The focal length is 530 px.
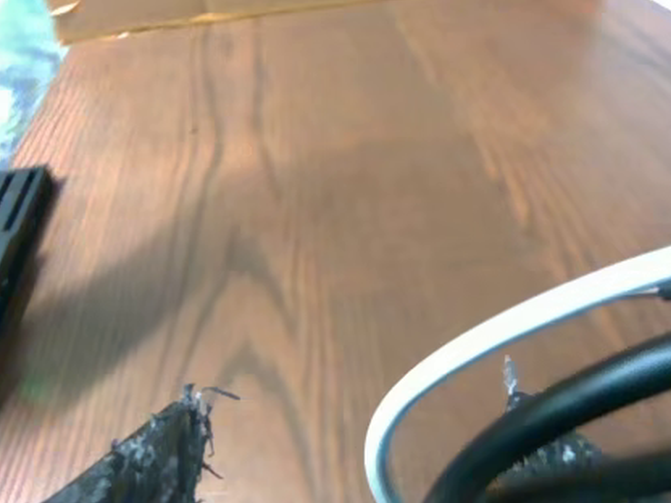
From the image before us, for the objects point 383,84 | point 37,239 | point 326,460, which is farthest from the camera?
point 383,84

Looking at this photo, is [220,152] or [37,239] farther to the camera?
[220,152]

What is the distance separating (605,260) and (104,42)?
69.8 cm

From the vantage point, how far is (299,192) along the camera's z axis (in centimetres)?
44.8

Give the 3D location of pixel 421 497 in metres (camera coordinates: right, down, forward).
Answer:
(0.044, 0.124, 0.263)

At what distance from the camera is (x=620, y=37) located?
0.61m

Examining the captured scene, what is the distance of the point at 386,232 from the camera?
404 millimetres

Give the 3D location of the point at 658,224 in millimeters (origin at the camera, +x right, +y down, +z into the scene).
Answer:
(241, -20, 386)

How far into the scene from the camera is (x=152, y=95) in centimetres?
60.0

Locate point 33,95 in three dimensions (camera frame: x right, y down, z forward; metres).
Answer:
(-0.462, -0.238, 0.794)

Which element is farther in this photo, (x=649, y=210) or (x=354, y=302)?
(x=649, y=210)

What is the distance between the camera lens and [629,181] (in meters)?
0.42

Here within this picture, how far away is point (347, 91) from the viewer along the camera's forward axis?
572 millimetres

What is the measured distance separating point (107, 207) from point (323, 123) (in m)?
0.22

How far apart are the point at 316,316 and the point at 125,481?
11.05 inches

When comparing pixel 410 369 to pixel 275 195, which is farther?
pixel 275 195

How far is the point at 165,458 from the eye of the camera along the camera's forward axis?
3.27 inches

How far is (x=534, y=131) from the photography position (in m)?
0.49

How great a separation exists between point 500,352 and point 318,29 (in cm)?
54.0

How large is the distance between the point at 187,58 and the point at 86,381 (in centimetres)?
47.2

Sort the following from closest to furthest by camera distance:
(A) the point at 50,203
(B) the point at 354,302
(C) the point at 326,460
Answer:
(C) the point at 326,460 < (B) the point at 354,302 < (A) the point at 50,203

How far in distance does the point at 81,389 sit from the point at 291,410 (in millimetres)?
135

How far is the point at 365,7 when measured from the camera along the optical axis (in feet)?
2.45
